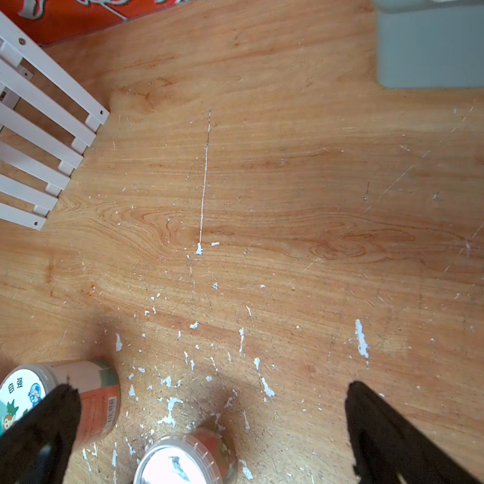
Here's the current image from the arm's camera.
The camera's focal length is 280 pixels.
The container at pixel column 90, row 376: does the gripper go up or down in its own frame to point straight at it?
down

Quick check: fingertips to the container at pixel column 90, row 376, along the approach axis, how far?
13.5 centimeters

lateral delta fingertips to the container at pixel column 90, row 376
left by 12.5 centimeters

